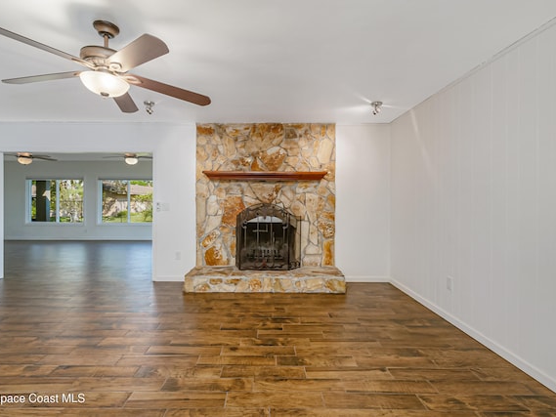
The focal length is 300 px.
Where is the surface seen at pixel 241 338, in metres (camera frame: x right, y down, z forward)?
(-0.30, 1.08, 2.51)

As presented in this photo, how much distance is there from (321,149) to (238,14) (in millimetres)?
2713

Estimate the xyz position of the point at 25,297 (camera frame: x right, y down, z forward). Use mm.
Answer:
(-3009, 1061, 3495)

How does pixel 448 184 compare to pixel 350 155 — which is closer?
pixel 448 184

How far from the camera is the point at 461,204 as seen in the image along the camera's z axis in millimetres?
2818

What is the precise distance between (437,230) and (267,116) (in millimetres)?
2440

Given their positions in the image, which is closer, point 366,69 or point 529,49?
point 529,49

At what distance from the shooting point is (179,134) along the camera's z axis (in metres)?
4.32

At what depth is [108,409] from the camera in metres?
1.62

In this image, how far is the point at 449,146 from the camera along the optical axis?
9.81 feet

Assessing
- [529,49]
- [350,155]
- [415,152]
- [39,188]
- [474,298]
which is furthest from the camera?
[39,188]

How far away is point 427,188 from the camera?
341 centimetres

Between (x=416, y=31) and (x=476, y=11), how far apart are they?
1.09 ft

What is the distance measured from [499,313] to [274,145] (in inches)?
124

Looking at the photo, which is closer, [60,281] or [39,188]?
[60,281]

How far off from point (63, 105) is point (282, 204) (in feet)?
9.87

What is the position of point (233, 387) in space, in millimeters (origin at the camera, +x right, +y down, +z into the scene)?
(-277, 1093, 1839)

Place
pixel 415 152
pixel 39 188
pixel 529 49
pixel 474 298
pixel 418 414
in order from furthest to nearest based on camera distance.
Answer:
1. pixel 39 188
2. pixel 415 152
3. pixel 474 298
4. pixel 529 49
5. pixel 418 414

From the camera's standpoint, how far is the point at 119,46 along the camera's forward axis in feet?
7.01

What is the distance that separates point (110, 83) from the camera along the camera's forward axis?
197 centimetres

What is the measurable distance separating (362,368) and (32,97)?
417 centimetres

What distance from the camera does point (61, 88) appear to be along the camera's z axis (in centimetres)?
297

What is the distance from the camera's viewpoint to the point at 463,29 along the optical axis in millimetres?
2059
